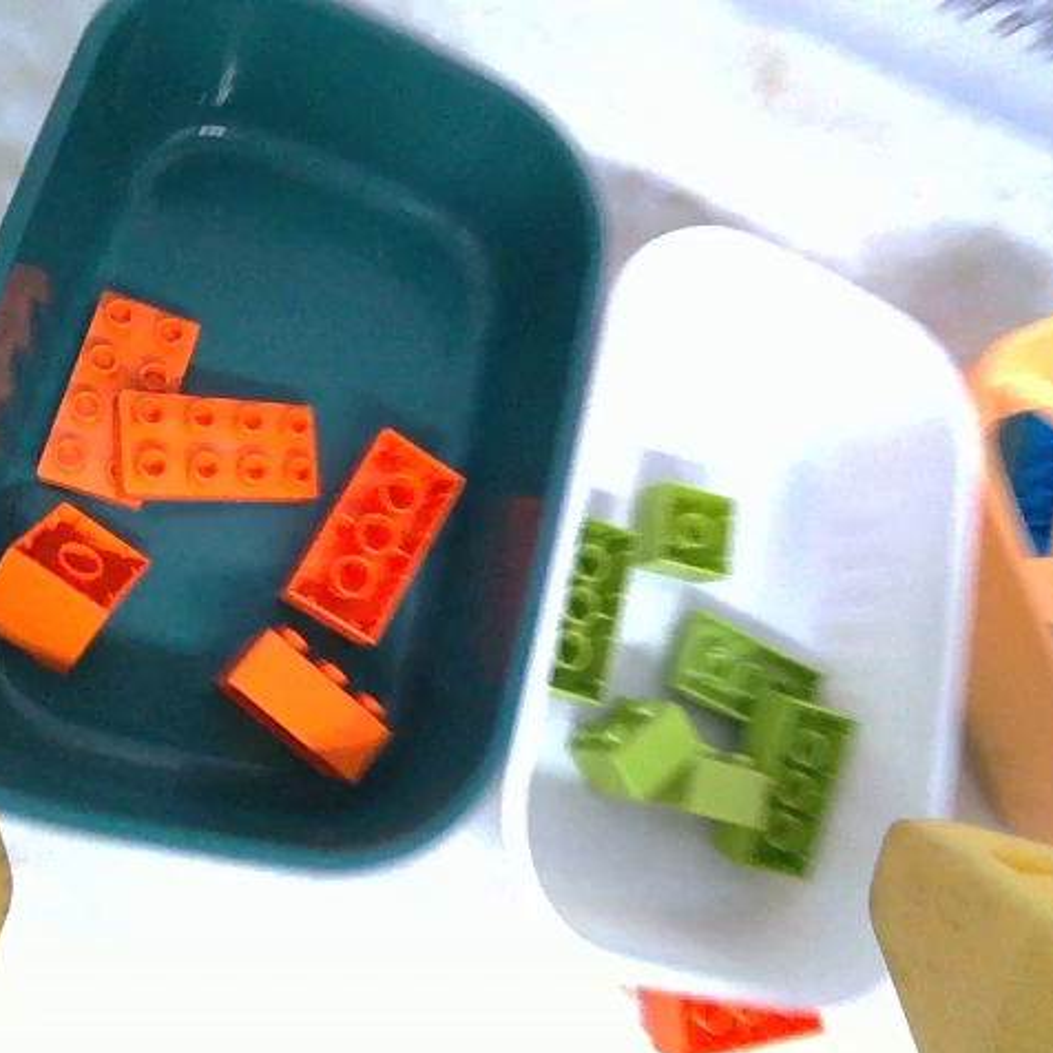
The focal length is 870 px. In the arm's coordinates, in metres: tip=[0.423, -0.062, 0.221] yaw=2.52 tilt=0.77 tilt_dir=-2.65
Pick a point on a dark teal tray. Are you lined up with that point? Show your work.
Dark teal tray: at (372, 226)
Where the gripper would land if lowered vertically: (197, 774)
Gap right in the image ~ 0.050 m
Gap up in the image ~ 0.196 m
Image right, in the arm's axes = (cos(yaw), sin(yaw)) = (cos(2.52), sin(2.52)) = (-0.813, 0.582)
Image up, in the arm's axes = (-sin(yaw), cos(yaw)) = (-0.582, -0.813)
Move = gap right * image right + gap up * image up = 0.050 * (-0.813, 0.582) + 0.196 * (-0.582, -0.813) = (-0.155, -0.130) m
Target = tip + move = (0.423, -0.062) + (-0.155, -0.130) = (0.268, -0.192) m
Length of the move = sqrt((-0.155)**2 + (-0.130)**2) = 0.202 m
Lined up (within 0.02 m)? 0.202 >= 0.02, so no
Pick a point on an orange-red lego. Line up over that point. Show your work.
Orange-red lego: at (352, 576)
Where the gripper would land if lowered vertically: (197, 774)
Gap right in the image ~ 0.043 m
Gap up in the image ~ 0.063 m
Image right, in the arm's axes = (cos(yaw), sin(yaw)) = (cos(2.52), sin(2.52)) = (-0.813, 0.582)
Image up, in the arm's axes = (-sin(yaw), cos(yaw)) = (-0.582, -0.813)
Move = gap right * image right + gap up * image up = 0.043 * (-0.813, 0.582) + 0.063 * (-0.582, -0.813) = (-0.072, -0.026) m
Target = tip + move = (0.423, -0.062) + (-0.072, -0.026) = (0.351, -0.088) m
Length of the move = sqrt((-0.072)**2 + (-0.026)**2) = 0.077 m
Lined up before moving (within 0.02 m)? 0.077 >= 0.02, so no
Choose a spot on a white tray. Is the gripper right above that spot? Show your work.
White tray: at (751, 370)
Where the gripper would land if lowered vertically: (197, 774)
Gap right in the image ~ 0.211 m
Gap up in the image ~ 0.159 m
Image right, in the arm's axes = (cos(yaw), sin(yaw)) = (cos(2.52), sin(2.52)) = (-0.813, 0.582)
Image up, in the arm's axes = (-sin(yaw), cos(yaw)) = (-0.582, -0.813)
Move = gap right * image right + gap up * image up = 0.211 * (-0.813, 0.582) + 0.159 * (-0.582, -0.813) = (-0.264, -0.006) m
Target = tip + move = (0.423, -0.062) + (-0.264, -0.006) = (0.159, -0.068) m
Length of the move = sqrt((-0.264)**2 + (-0.006)**2) = 0.264 m
Lined up (within 0.02 m)? 0.264 >= 0.02, so no
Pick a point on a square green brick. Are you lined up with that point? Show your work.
Square green brick: at (682, 520)
Where the gripper would land if lowered vertically: (197, 774)
Gap right in the image ~ 0.170 m
Gap up in the image ~ 0.092 m
Image right, in the arm's axes = (cos(yaw), sin(yaw)) = (cos(2.52), sin(2.52)) = (-0.813, 0.582)
Image up, in the arm's axes = (-sin(yaw), cos(yaw)) = (-0.582, -0.813)
Move = gap right * image right + gap up * image up = 0.170 * (-0.813, 0.582) + 0.092 * (-0.582, -0.813) = (-0.192, 0.024) m
Target = tip + move = (0.423, -0.062) + (-0.192, 0.024) = (0.231, -0.038) m
Length of the move = sqrt((-0.192)**2 + 0.024**2) = 0.193 m
Lined up (within 0.02 m)? 0.193 >= 0.02, so no
